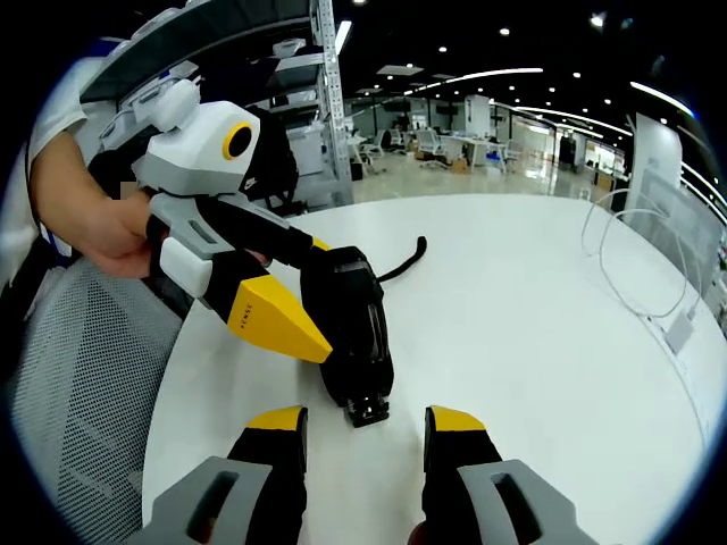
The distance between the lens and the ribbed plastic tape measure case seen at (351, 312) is 12.8 cm.
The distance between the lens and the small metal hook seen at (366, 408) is 14.0 cm.
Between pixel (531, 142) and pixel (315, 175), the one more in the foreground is pixel (315, 175).
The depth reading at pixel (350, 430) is 14.0 cm.
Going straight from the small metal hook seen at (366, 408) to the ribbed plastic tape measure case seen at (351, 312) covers 6.4 cm.
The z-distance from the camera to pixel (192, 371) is 17.9 cm.
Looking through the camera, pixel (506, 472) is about 4.3 cm away.
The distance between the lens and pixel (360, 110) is 418.2 cm.
